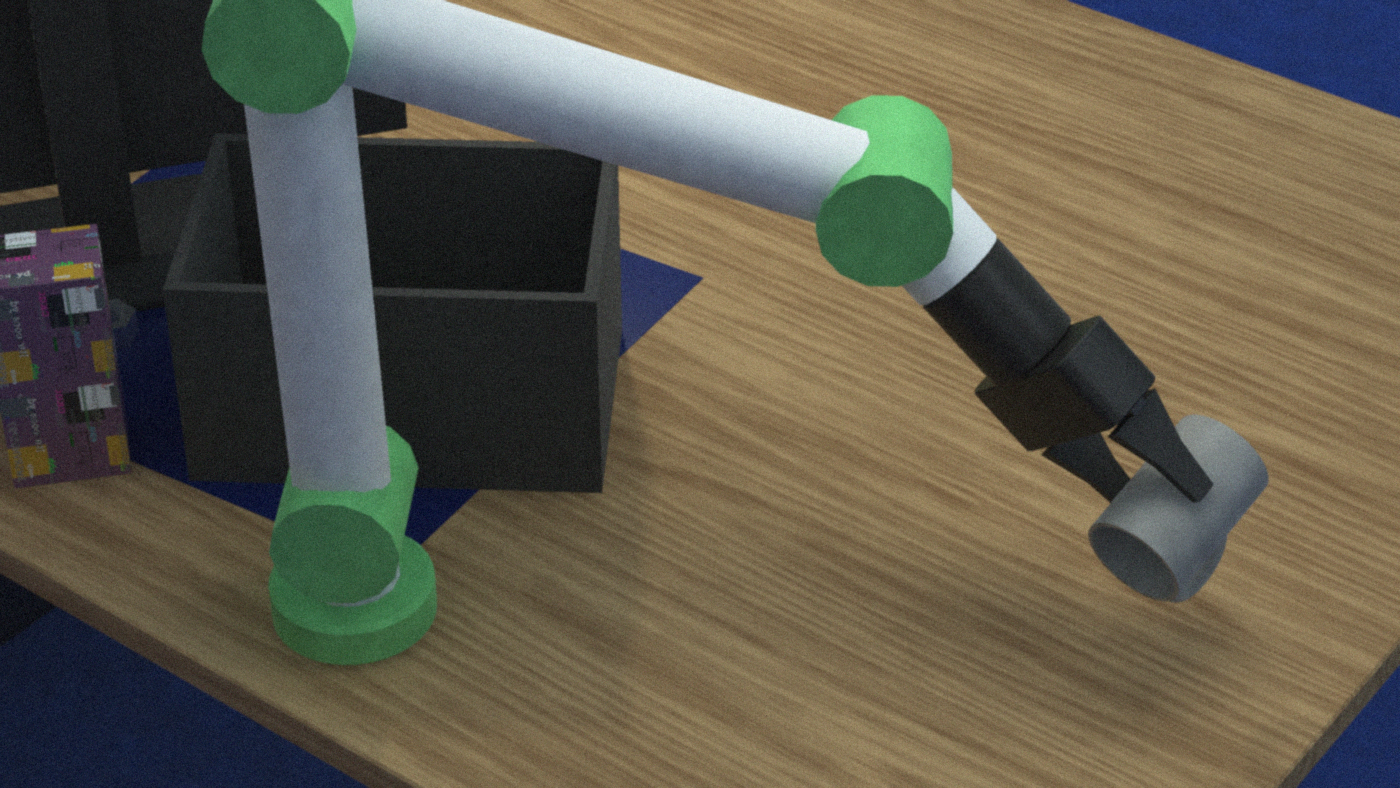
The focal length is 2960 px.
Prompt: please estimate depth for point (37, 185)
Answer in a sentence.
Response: It's roughly 231 centimeters from the lens.

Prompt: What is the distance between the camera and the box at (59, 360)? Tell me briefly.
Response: Maybe 208 centimeters.

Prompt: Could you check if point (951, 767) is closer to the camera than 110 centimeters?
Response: No

